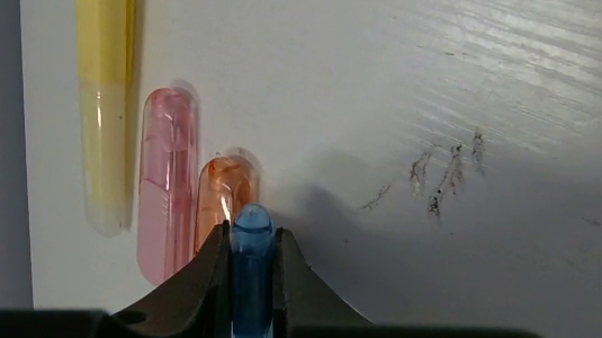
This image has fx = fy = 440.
Is the pink pen near (167, 192) beyond where the jaws end up after a 2 inches advance along their pointing direction? Yes or no? no
gripper to the pink pen near (167, 192): go left or go right? left
In 3D, how far are the fingertips from the light-blue pen near (251, 229)? (Unit: inches) 1.1
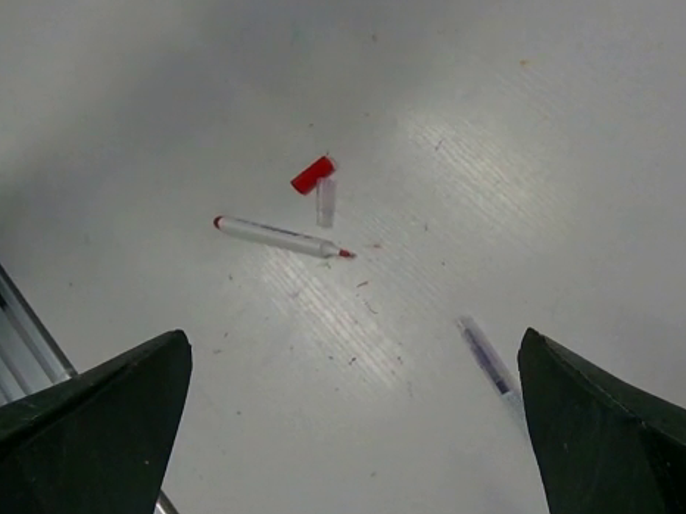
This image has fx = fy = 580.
Is the white pen near (240, 229) beyond where the jaws end up after a 17 inches advance along their pointing direction? Yes or no? no
gripper to the red cap near (323, 167): go left or go right? left
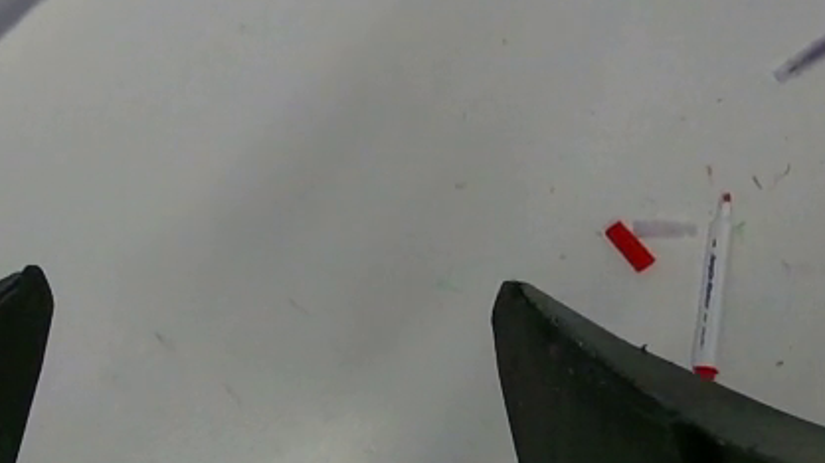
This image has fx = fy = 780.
Is the white pen near (721, 230) beyond where the jaws end up after a 5 inches advance along their pointing direction? Yes or no? yes
gripper to the white pen near (721, 230): go left or go right? right
